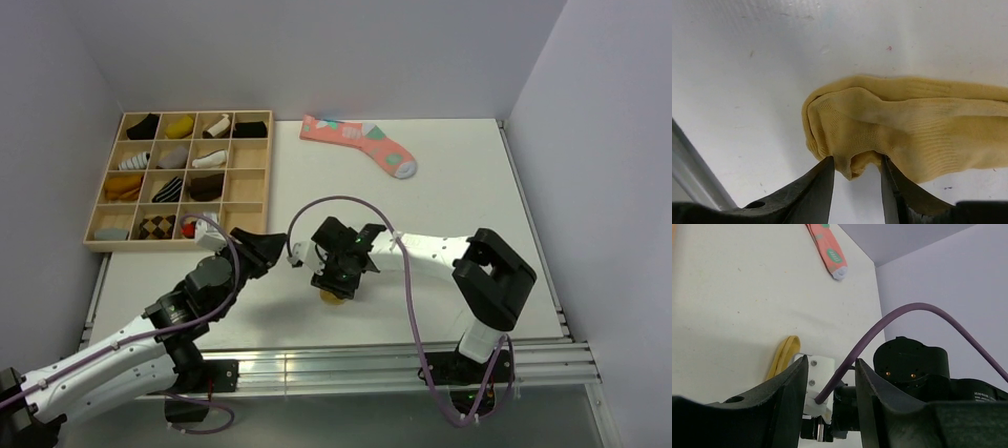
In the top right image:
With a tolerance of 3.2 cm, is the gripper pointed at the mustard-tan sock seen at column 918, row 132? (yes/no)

No

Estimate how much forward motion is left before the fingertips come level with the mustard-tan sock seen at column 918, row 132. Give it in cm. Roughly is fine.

1

